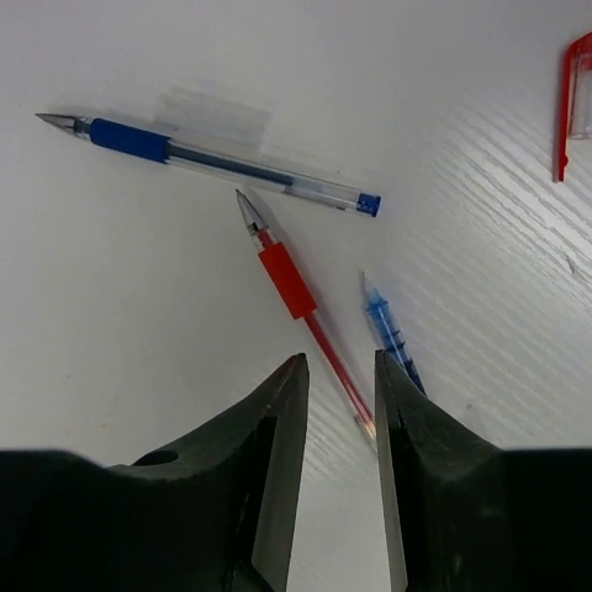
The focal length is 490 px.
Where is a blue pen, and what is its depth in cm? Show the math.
Location: (123, 138)
Endpoints: (37, 115), (377, 207)
Size in the image = sqrt((377 - 37)^2 + (207 - 115)^2) = 352 px
Actual size ≈ 14.0 cm
Distance = focal length * actual size / size in the image = 490 * 14.0 / 352 = 19.5 cm
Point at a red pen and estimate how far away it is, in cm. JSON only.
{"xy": [274, 255], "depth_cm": 18.6}
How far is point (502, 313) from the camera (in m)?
0.19
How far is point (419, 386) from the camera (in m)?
0.19
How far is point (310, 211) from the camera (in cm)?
18.8
